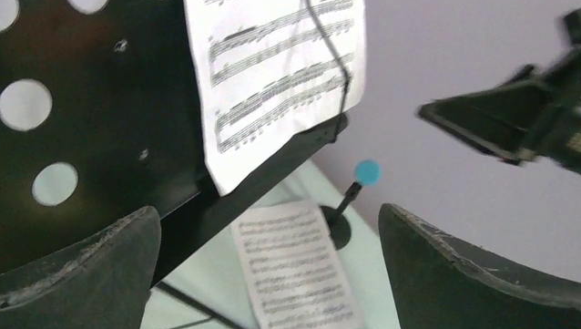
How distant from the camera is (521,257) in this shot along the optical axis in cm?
75.7

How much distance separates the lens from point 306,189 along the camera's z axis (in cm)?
96.5

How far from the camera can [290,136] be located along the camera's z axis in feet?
1.154

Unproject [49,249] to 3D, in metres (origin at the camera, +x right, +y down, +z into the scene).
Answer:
(-0.123, 0.043, 0.192)

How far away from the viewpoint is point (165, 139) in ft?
0.784

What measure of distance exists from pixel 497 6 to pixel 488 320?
713 millimetres

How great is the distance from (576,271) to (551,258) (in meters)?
0.040

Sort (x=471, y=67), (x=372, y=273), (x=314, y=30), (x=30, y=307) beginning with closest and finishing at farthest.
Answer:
(x=30, y=307) < (x=314, y=30) < (x=471, y=67) < (x=372, y=273)

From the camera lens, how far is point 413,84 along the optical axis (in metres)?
0.805

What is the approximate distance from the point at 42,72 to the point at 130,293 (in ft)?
0.363

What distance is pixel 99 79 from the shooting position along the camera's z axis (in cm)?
19.0

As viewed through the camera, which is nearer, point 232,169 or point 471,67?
point 232,169

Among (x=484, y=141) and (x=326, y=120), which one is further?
(x=326, y=120)

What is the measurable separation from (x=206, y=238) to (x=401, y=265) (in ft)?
0.533

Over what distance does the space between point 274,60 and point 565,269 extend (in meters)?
0.689

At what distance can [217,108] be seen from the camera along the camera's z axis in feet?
0.875

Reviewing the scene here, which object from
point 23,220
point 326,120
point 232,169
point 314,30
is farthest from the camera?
point 326,120

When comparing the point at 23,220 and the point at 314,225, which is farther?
the point at 314,225

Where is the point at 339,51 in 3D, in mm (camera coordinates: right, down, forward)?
(45, -105, 366)

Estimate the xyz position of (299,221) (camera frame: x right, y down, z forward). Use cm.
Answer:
(1.8, 12.7, 88.7)

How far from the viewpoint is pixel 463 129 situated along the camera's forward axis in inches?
13.76

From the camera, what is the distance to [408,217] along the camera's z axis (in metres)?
0.124

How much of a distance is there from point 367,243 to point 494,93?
24.54 inches
